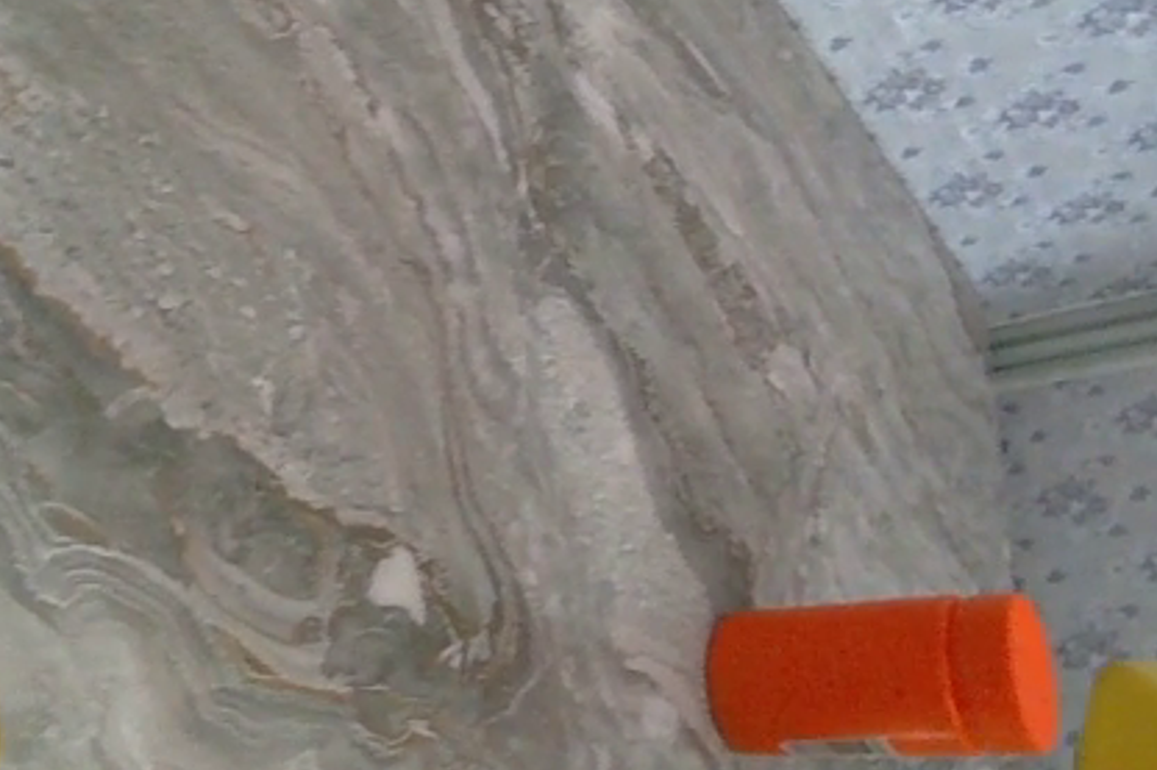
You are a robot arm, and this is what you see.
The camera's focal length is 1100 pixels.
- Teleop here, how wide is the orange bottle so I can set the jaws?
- 5 centimetres.
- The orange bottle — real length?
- 12 centimetres.
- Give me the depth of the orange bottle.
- 35 centimetres.
